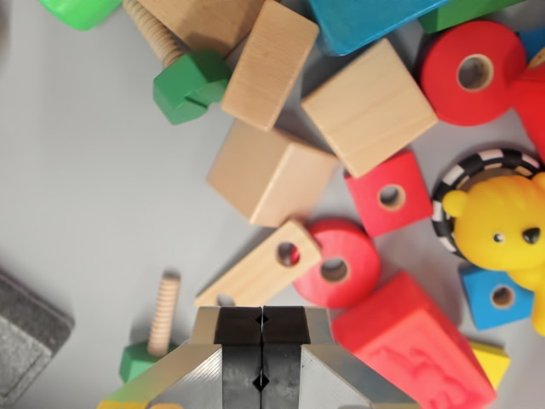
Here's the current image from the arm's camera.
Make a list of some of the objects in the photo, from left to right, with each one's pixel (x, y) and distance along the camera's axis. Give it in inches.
- dark gray block: [32, 331], 9.1 in
- green wooden bolt: [137, 358], 9.1 in
- green wooden bolt: [188, 83], 7.1 in
- natural wooden block: [219, 25], 7.6 in
- natural wooden block: [261, 274], 8.9 in
- natural wooden block: [272, 177], 8.0 in
- natural wooden block: [280, 42], 6.4 in
- natural wooden block: [370, 110], 7.5 in
- red square block: [393, 195], 8.9 in
- red square block: [398, 331], 7.5 in
- blue block with hole: [494, 300], 9.4 in
- yellow block: [495, 361], 9.7 in
- yellow bear toy: [499, 224], 7.6 in
- black and white ring: [521, 163], 8.4 in

